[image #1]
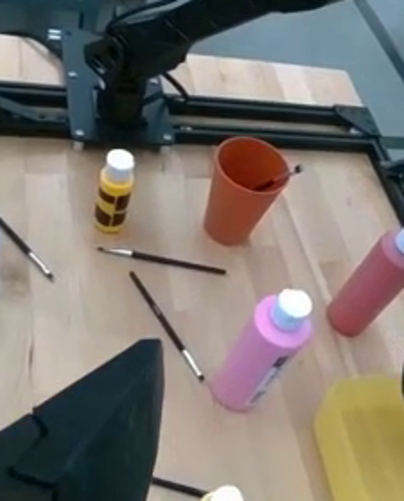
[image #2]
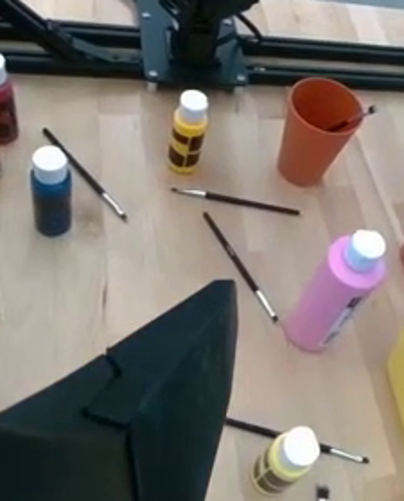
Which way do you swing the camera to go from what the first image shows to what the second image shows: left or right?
left
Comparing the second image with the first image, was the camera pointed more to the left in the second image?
yes
